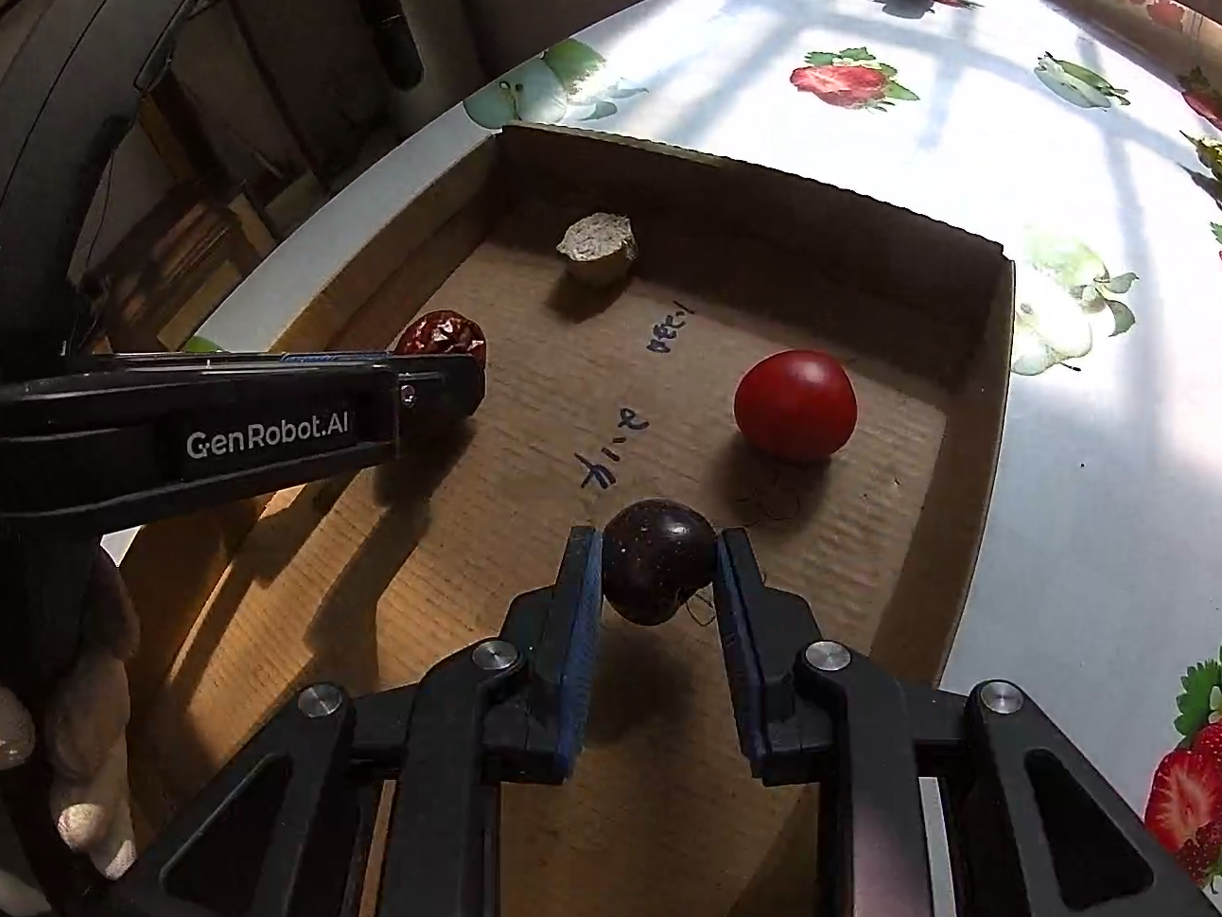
| the beige chunk seen at x=600, y=249 distance from lens | 190 mm |
| true width of the beige chunk seen at x=600, y=249 | 24 mm |
